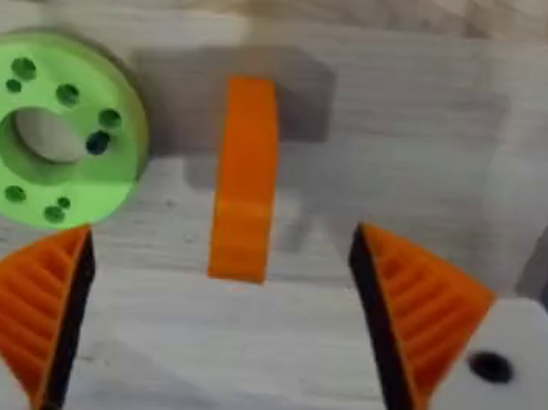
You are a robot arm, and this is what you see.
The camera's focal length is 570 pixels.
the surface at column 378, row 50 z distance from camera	242 millimetres.
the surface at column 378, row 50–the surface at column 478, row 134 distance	62 millimetres.
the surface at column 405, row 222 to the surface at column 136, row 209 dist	133 millimetres.
